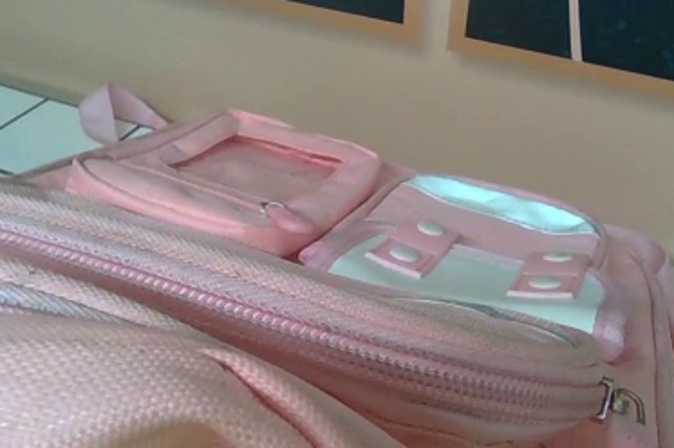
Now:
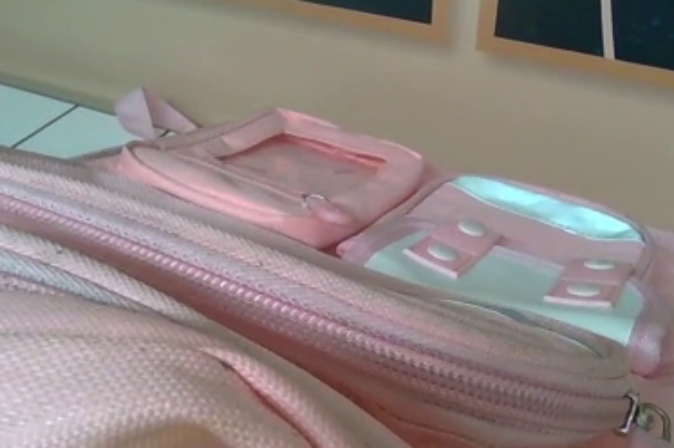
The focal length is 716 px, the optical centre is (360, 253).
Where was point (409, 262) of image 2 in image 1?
[372, 265]
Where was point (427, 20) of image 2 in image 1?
[399, 20]
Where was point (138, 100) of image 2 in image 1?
[102, 99]
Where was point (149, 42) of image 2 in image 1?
[120, 36]
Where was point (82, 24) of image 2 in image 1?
[52, 17]
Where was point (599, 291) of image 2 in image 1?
[559, 283]
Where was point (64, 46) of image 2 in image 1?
[33, 39]
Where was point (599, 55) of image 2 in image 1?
[566, 57]
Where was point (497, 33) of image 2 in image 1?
[468, 34]
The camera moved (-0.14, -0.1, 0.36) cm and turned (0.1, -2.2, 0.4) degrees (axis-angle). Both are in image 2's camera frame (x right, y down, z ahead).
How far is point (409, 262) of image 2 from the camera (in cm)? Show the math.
Same point in image 1: (372, 265)
Lens distortion: small
Corrected for the turn = (372, 265) rotated by (-0.1, 2.2, -0.4) degrees = (400, 266)
Shift in x = 400 − 409 = -9 px, too small to triangulate
Depth by eye ≈ 30.8 cm
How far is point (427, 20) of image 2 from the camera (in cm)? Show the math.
Same point in image 1: (399, 20)
Lens distortion: small
Corrected for the turn = (399, 20) rotated by (-0.1, 2.2, -0.4) degrees = (425, 20)
Shift in x = 425 − 427 = -2 px, too small to triangulate
Depth by eye ≈ 46.8 cm
